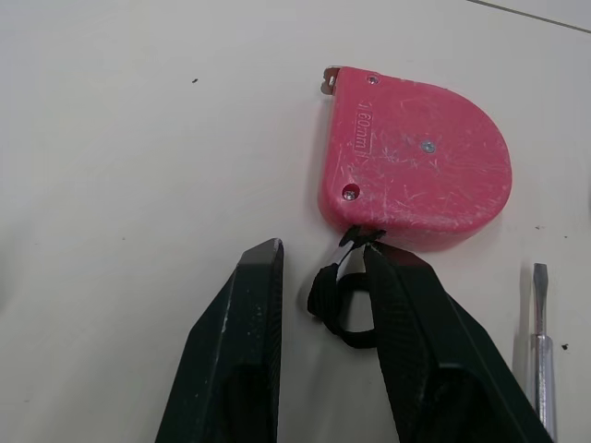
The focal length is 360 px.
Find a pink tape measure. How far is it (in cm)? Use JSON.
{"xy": [420, 170], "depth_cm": 10.6}
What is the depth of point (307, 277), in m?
0.11
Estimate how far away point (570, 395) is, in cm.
9.7
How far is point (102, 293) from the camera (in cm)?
9.9
